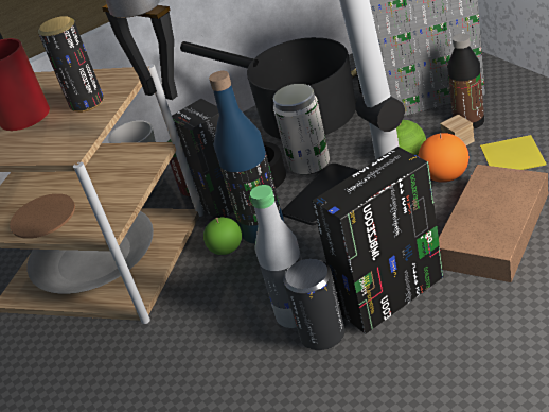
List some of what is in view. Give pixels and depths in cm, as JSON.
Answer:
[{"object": "coaster", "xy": [42, 216], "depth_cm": 132.5}, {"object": "pot", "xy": [295, 68], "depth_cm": 174.6}, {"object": "can", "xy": [71, 64], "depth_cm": 120.8}, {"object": "box", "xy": [424, 23], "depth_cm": 151.0}]

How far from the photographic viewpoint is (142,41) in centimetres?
180.9

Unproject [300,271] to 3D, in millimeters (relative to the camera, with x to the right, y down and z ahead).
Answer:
(35, 89, 1156)

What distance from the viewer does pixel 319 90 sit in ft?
5.134

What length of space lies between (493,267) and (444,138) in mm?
271

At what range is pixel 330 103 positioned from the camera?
159.1cm

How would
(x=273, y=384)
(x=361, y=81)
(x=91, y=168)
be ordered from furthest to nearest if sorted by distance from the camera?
1. (x=91, y=168)
2. (x=361, y=81)
3. (x=273, y=384)

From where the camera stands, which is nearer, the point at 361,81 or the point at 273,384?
the point at 273,384

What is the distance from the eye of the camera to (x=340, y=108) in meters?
1.615

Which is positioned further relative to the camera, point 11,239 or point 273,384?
point 11,239

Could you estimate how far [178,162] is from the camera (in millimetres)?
1507

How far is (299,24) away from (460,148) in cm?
75.3

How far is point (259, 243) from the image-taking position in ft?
3.835

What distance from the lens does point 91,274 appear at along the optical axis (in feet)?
4.664

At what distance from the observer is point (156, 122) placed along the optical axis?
191.3cm

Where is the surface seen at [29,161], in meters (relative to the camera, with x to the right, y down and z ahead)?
(-0.340, -0.061, 1.180)

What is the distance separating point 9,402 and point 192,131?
49.6 cm

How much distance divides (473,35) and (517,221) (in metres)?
0.437
